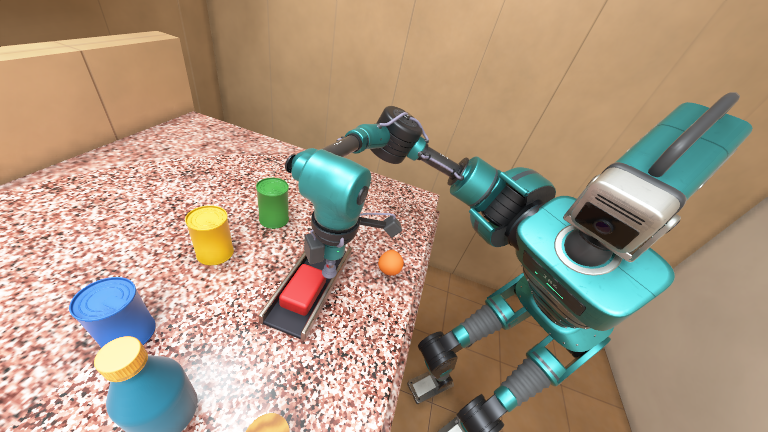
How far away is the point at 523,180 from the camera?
594mm

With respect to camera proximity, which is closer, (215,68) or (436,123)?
(436,123)

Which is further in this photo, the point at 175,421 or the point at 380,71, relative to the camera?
the point at 380,71

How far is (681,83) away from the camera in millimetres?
985

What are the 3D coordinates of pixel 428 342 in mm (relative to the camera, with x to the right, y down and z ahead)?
(143, 407, 940)

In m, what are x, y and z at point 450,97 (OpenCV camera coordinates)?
(0.276, -0.492, 1.213)

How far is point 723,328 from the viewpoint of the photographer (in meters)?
1.10

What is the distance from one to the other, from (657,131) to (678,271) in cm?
139.8

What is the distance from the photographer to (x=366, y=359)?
0.46 metres

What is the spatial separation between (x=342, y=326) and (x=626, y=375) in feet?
5.47

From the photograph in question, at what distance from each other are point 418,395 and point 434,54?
54.15 inches

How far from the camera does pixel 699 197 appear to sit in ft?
3.84

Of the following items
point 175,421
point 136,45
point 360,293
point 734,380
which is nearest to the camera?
point 175,421

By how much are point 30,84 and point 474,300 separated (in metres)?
1.79

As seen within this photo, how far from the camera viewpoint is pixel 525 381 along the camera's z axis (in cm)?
80.4

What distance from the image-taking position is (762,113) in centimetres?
97.2

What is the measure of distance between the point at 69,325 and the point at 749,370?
1801mm

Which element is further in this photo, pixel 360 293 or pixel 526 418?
pixel 526 418

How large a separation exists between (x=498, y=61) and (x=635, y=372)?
1.55 m

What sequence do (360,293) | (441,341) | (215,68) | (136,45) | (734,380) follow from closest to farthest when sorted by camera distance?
(360,293), (136,45), (441,341), (734,380), (215,68)

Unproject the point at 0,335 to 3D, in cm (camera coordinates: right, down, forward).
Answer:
(-50.2, 15.6, 38.2)

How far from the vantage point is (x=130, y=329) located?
37.7 centimetres

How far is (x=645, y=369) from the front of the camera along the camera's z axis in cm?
133.8
